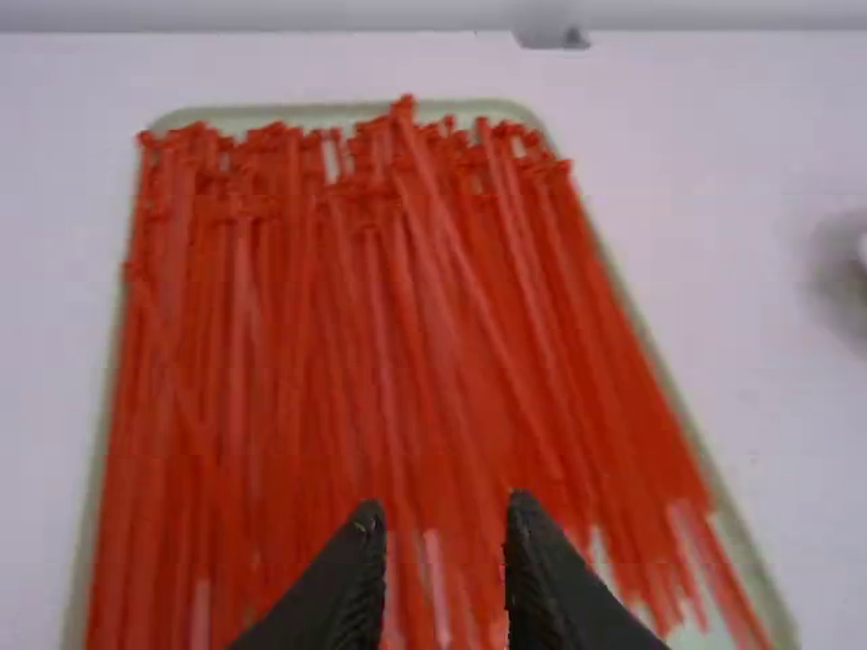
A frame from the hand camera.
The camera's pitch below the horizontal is 54 deg.
